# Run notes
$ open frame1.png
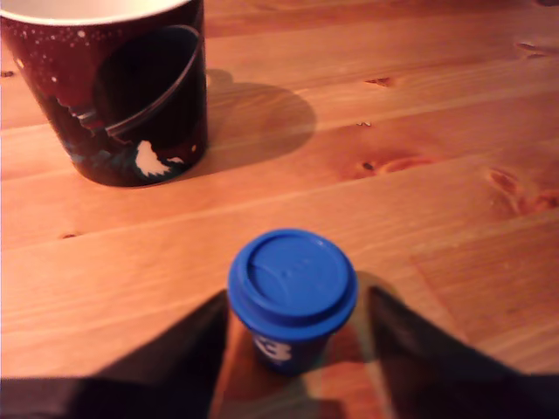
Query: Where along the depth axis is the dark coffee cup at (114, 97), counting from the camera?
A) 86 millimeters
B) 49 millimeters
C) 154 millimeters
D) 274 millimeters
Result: C
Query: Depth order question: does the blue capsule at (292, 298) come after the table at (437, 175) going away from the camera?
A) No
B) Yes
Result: A
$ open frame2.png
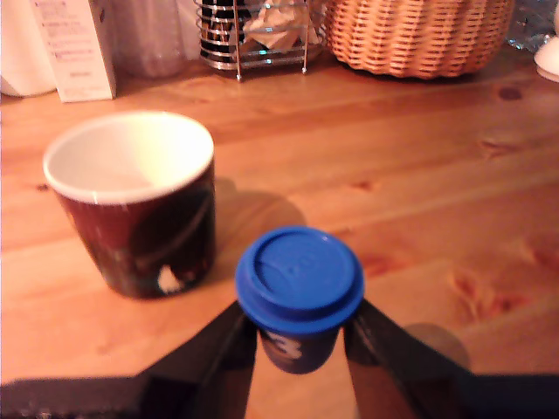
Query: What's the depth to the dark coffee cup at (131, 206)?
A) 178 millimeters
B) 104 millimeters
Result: A
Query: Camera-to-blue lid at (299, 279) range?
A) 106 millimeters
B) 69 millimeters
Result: A
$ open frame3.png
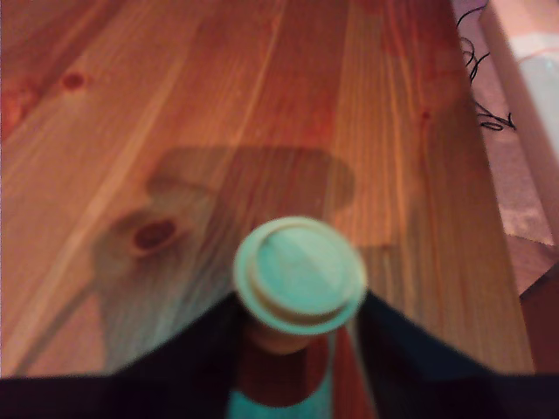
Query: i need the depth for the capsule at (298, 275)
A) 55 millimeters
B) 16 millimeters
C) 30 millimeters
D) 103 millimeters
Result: D
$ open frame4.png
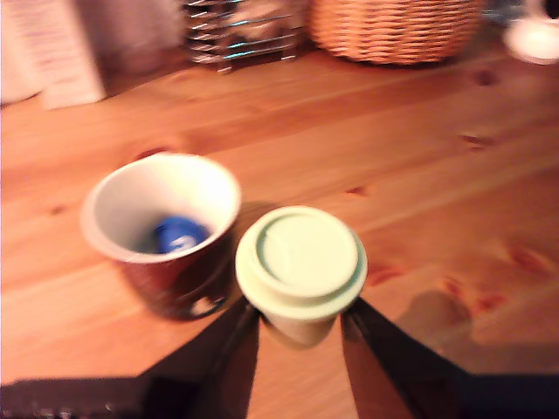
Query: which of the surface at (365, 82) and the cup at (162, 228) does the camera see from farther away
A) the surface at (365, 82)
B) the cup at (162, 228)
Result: A
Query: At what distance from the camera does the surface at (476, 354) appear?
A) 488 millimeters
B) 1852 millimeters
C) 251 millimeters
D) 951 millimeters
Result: C
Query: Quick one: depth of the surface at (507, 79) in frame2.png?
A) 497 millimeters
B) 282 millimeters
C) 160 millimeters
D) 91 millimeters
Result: A
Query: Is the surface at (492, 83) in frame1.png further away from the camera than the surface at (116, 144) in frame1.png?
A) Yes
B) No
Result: A
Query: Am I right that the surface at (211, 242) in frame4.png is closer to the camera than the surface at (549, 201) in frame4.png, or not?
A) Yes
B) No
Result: A
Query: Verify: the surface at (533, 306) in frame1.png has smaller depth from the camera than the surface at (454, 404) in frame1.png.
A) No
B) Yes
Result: A
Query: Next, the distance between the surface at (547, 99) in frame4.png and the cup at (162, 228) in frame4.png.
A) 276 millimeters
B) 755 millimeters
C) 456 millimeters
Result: C
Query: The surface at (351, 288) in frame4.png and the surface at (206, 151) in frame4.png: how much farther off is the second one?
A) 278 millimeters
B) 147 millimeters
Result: A
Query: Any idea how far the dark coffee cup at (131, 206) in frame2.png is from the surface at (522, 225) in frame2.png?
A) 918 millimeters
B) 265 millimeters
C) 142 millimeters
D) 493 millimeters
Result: B
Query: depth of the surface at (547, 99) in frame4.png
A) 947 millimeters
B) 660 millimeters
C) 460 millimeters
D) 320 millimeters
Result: C
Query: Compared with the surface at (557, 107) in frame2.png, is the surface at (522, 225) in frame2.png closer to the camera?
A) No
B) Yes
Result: B
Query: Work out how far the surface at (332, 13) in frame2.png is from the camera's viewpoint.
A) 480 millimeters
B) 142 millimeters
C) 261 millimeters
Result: A
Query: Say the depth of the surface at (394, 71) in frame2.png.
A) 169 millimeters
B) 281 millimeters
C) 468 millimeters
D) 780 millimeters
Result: C
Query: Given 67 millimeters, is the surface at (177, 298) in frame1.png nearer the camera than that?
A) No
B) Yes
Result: A
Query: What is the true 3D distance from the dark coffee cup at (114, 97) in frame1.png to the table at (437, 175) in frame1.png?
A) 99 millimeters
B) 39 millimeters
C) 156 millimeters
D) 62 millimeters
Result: C
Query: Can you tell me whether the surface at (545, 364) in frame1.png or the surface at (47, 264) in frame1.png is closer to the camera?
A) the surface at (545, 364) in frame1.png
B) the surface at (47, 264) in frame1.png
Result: A
